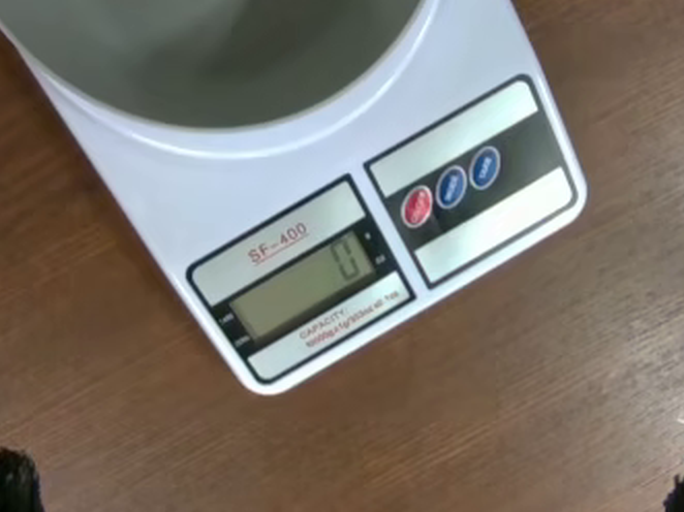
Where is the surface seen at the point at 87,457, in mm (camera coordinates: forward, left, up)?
(270, 101, -81)

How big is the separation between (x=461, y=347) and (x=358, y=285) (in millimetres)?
59

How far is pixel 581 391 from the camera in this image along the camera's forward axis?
290 mm

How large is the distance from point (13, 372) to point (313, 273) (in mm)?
123

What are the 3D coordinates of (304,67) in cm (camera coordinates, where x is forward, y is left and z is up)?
(20.0, 1.1, 5.6)

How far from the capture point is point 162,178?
230 mm

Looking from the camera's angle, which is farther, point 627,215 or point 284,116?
point 627,215

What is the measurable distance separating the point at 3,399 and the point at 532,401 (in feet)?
0.706

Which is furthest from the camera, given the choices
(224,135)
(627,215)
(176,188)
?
(627,215)

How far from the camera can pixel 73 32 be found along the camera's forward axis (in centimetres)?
18.7

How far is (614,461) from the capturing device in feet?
0.981

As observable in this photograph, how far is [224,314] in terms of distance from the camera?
0.804 ft

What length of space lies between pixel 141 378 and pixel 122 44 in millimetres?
130

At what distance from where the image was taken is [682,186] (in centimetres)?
27.8

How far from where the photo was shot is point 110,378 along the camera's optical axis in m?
0.265

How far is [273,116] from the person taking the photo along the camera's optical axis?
6.91 inches

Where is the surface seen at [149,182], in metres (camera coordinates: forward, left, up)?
(0.230, 0.065, 0.025)

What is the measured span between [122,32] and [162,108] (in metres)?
0.041

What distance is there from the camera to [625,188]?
10.82 inches

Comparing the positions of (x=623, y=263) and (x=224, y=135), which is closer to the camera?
(x=224, y=135)

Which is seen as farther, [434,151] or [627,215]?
[627,215]

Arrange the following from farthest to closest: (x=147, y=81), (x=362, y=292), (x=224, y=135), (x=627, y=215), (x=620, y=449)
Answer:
1. (x=620, y=449)
2. (x=627, y=215)
3. (x=362, y=292)
4. (x=147, y=81)
5. (x=224, y=135)
